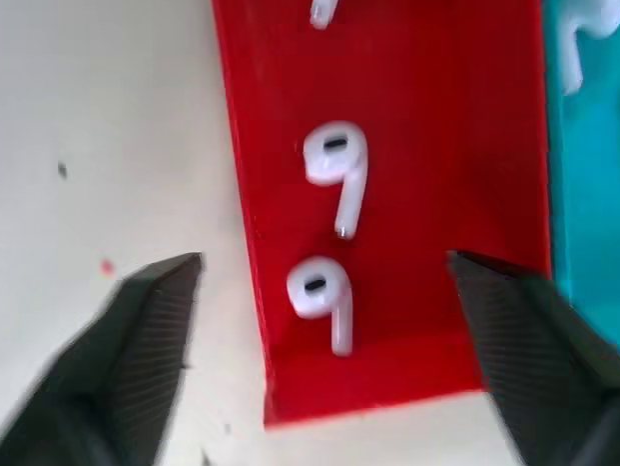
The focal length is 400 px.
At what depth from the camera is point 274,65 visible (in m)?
0.124

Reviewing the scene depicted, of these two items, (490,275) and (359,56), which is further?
(359,56)

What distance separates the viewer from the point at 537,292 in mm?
71

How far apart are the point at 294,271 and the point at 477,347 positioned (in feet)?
0.191

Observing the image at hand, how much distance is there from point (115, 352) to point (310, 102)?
95 millimetres

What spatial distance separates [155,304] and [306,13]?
10.2 centimetres

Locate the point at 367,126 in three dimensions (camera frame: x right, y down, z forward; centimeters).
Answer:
(1.9, -3.5, 12.9)

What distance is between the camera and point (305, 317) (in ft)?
0.416

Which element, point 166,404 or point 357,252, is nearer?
point 166,404

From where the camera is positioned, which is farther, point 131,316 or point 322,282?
point 322,282

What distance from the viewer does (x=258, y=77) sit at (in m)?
0.124

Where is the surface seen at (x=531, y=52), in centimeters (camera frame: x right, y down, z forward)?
(5.4, -4.4, 9.4)

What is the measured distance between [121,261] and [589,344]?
132 millimetres

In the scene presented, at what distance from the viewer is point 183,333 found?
0.087 metres

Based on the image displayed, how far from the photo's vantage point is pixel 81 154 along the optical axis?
0.132 meters

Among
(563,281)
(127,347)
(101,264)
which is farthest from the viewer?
(101,264)

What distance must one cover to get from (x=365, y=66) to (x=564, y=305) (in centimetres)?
9.4

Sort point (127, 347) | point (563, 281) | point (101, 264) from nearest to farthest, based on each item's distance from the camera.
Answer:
point (127, 347) → point (563, 281) → point (101, 264)

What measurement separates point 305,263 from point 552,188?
0.072m

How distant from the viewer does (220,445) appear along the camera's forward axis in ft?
0.429

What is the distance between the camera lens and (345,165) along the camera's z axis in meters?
0.122

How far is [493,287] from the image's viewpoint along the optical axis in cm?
8.0

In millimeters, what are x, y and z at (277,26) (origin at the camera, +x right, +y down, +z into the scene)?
(-10, -65, 123)
